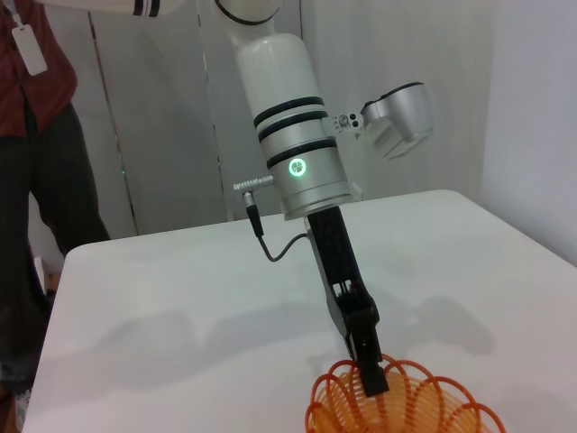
Operator: Which has the larger distance to the camera, the surface at column 407, row 63 or the surface at column 69, row 32? Return JSON.
Robot: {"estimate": "surface at column 69, row 32"}
Operator: Depth ordering question: the surface at column 524, row 234 in front of the surface at column 282, row 345 relative to the camera? Return JSON.
Robot: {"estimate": false}
Operator: Distance from camera to the surface at column 161, row 201: does it exceed 100 inches? Return JSON.
Robot: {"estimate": false}
